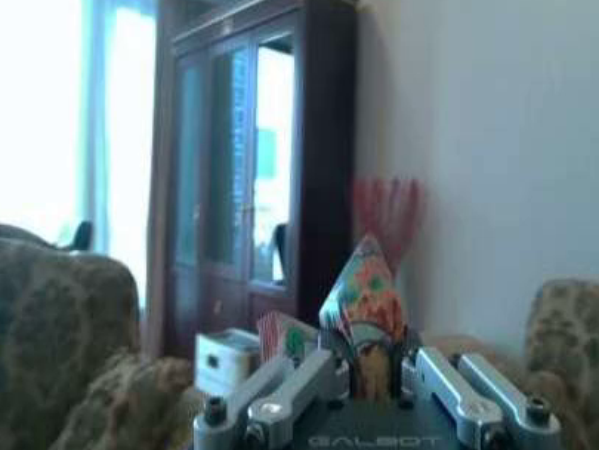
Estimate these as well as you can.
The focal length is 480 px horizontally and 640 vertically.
which one is more distant the point at 241,247 or the point at 496,203 point at 241,247
So how far away from us is the point at 129,207 in this picture? [feet] Number only. 12.6
The point at 570,62 or the point at 30,375: which one is nearer the camera? point at 30,375
